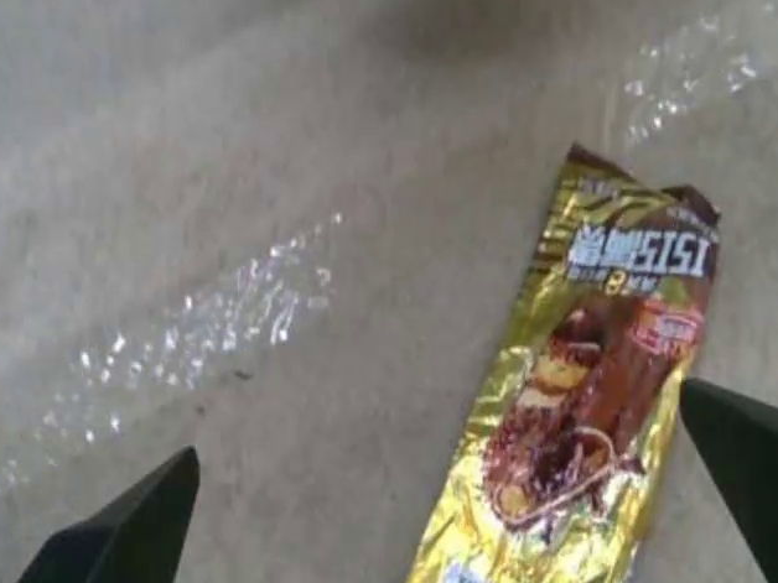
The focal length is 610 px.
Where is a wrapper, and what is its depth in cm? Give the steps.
Pixel: (560, 448)
Edge pixels: (461, 436), (649, 509)
Size in the image = √((649 - 461)² + (509 - 436)²) = 202 px
True size ≈ 7.4 cm
Depth = focal length × true size / size in the image = 610 × 7.4 / 202 = 22.3 cm
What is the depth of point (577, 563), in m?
0.222
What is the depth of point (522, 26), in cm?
35.9
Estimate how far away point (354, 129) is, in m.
0.341
